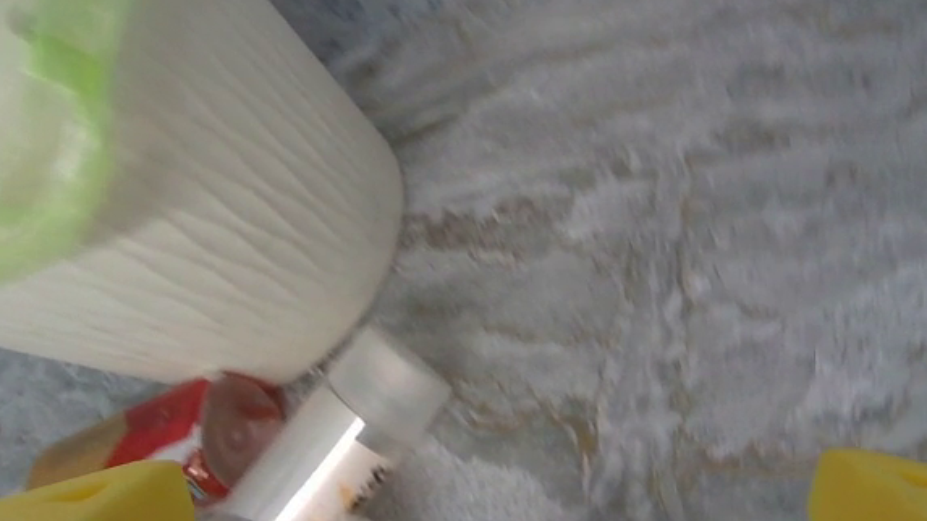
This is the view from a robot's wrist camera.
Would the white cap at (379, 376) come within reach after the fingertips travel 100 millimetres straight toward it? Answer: No
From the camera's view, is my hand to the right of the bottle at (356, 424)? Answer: Yes
